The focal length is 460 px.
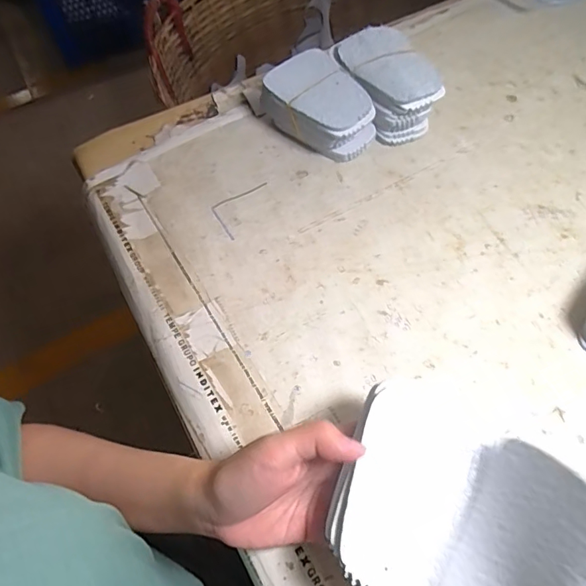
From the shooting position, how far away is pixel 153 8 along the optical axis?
0.997m

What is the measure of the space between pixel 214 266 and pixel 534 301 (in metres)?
0.262

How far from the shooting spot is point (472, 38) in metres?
0.526

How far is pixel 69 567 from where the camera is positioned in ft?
0.632

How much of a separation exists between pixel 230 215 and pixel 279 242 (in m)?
0.056

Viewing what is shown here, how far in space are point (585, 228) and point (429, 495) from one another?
284 mm

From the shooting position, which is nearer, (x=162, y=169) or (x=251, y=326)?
(x=251, y=326)

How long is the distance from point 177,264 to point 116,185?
11.5 centimetres

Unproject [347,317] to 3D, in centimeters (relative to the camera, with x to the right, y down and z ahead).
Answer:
(4.3, 2.0, 36.2)

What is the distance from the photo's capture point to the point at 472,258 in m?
0.383

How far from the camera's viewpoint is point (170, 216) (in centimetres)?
42.2

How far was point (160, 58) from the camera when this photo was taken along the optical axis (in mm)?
1023

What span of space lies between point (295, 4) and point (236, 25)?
172 millimetres

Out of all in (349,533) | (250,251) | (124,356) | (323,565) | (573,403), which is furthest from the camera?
(124,356)

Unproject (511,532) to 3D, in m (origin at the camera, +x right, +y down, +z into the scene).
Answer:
(0.100, 0.109, 0.208)

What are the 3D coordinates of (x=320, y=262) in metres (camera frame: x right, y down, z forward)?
(0.023, -0.026, 0.387)

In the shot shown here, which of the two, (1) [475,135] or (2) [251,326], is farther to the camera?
(1) [475,135]

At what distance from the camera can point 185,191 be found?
0.434 meters

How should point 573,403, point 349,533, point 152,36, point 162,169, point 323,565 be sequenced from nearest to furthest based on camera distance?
point 349,533
point 323,565
point 573,403
point 162,169
point 152,36

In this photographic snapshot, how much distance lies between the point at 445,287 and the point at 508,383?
0.087 meters

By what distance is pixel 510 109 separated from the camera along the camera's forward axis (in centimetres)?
47.1

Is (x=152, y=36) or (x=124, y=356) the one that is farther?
(x=124, y=356)

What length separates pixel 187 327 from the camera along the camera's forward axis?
1.196 ft
